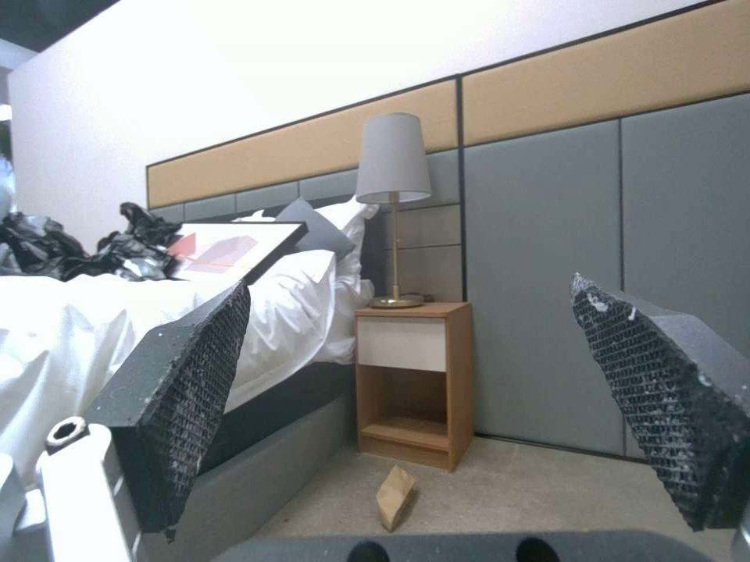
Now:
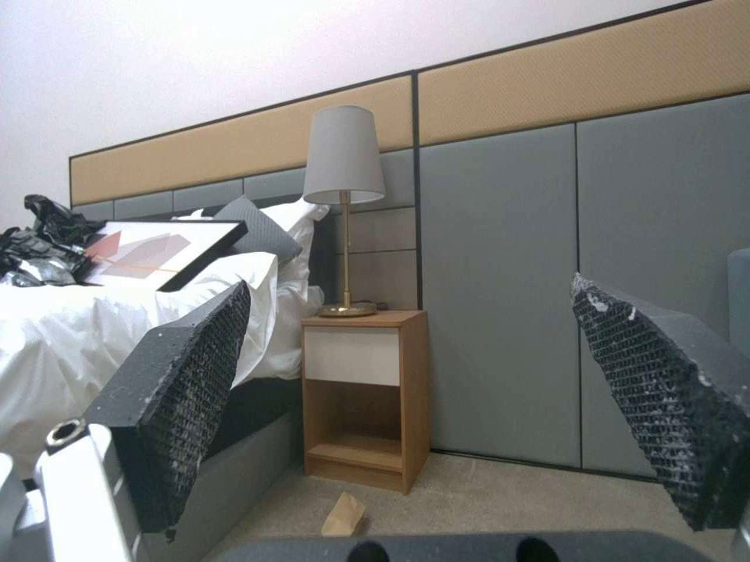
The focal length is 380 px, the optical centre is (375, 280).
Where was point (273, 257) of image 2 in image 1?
[332, 254]
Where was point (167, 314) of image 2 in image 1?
hidden
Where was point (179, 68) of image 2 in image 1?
[240, 81]
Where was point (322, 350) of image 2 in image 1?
[373, 338]
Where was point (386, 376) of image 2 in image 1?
[433, 363]
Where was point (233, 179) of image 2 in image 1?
[291, 182]
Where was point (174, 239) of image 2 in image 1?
[244, 239]
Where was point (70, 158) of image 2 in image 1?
[147, 167]
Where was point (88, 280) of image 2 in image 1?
[175, 276]
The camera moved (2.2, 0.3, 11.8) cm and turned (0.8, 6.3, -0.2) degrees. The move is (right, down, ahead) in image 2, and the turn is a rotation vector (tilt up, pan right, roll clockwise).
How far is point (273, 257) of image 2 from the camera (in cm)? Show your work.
Same point in image 1: (332, 254)
Lens distortion: small
Without the rotation = (332, 254) rotated by (-0.8, -6.3, 0.2) degrees = (289, 259)
Parallax in x = 289 − 273 = 16 px
Pixels from centre = 289 − 375 = -86 px
Depth = (focal length × move right − pixels from centre × move ahead) ÷ parallax = (380 × 2.2 − (-86) × 11.8) ÷ 16 = (836 − (-1014.8)) ÷ 16 = 1850.8 ÷ 16 = 115.7 cm
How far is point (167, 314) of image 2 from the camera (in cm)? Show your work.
Same point in image 1: hidden, so can't triangulate
Depth by eye ≈ 88.9 cm
